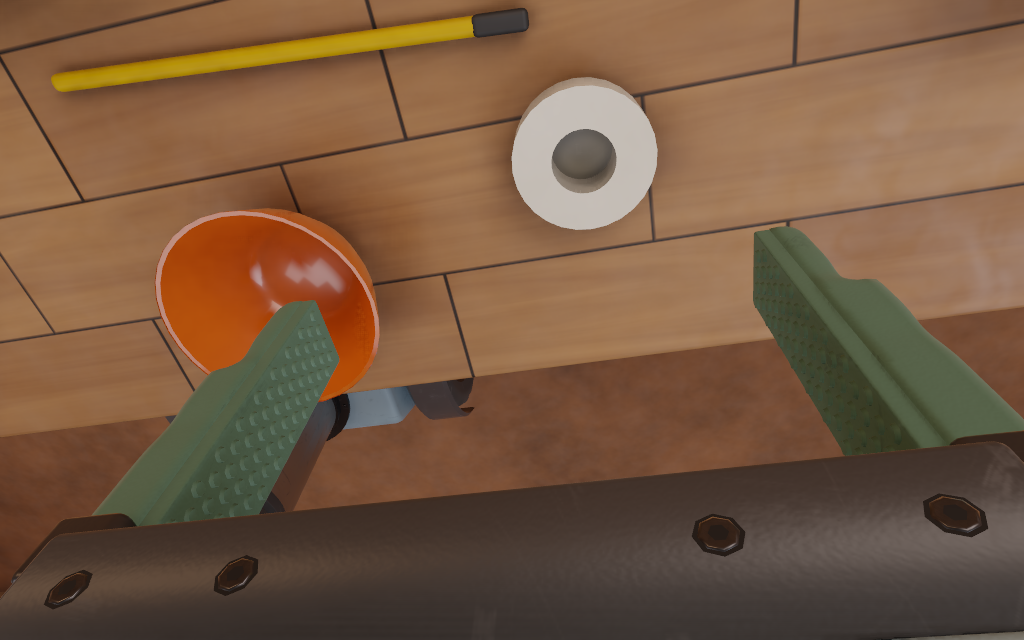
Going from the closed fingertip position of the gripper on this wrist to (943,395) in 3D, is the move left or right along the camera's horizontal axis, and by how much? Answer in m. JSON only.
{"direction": "right", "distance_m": 0.056}

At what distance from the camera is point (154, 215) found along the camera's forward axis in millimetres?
387

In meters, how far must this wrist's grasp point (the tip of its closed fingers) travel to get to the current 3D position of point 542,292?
0.249

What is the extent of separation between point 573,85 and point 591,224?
0.077 meters

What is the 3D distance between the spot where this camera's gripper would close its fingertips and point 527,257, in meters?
0.238

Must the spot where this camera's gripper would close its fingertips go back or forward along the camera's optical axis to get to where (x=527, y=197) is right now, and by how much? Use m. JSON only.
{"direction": "forward", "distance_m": 0.187}

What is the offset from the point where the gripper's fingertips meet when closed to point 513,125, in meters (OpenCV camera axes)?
(-0.004, -0.108, 0.192)

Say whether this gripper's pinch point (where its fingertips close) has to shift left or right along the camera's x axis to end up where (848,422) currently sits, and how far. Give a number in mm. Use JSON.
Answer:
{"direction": "right", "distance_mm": 51}

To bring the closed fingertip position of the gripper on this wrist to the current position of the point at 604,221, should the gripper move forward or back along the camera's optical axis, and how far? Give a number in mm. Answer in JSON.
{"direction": "forward", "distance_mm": 192}

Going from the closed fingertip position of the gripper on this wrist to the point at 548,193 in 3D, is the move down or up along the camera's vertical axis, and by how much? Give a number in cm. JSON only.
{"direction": "up", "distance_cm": 6.7}

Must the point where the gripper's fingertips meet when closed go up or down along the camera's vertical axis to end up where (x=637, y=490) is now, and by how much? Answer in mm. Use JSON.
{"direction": "down", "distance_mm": 23}

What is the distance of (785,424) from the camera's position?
1.459 metres

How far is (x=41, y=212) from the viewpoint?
39.1 cm

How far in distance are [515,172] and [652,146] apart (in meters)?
0.076

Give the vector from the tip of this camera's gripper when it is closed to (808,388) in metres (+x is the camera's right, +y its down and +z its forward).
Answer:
(0.053, 0.018, -0.038)

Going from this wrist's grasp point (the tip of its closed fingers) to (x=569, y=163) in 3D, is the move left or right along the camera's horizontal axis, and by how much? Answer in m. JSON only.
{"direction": "right", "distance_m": 0.030}

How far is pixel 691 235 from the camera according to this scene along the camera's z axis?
1.225ft

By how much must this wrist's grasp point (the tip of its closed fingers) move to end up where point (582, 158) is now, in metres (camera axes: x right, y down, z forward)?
(0.037, -0.091, 0.200)

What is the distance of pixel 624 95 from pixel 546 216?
0.078 metres

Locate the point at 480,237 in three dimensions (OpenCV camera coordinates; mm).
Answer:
(-20, -53, 382)
